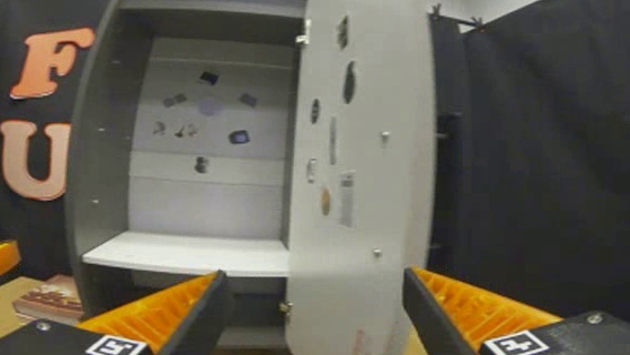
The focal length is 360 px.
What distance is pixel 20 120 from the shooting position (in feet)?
2.500

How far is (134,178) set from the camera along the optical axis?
69.4 cm

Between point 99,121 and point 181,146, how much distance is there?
21.8 centimetres

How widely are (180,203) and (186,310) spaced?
2.142 feet

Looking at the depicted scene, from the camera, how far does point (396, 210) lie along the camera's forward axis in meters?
0.205

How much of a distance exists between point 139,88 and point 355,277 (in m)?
0.636

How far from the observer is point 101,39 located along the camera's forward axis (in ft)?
1.496

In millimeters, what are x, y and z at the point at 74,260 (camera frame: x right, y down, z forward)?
(-389, 166, 469)

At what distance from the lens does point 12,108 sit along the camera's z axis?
75.1 centimetres

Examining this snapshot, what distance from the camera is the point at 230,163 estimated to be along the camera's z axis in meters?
0.736

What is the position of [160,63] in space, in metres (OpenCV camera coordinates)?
(-0.343, -0.276, 0.689)

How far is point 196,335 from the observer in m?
0.100

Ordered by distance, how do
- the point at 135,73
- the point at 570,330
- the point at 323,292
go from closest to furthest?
the point at 570,330, the point at 323,292, the point at 135,73

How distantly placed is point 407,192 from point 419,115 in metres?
0.049

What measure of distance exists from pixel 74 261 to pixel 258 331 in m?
0.365

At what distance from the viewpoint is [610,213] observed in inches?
30.57

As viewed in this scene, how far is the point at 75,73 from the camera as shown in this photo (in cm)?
81.4

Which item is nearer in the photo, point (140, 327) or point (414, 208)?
point (140, 327)

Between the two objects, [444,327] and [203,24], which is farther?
[203,24]

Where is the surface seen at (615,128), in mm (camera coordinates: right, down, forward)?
(906, -134, 773)

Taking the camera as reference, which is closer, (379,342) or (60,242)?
(379,342)

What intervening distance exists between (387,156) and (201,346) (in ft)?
0.549

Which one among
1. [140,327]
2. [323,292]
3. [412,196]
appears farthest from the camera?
[323,292]
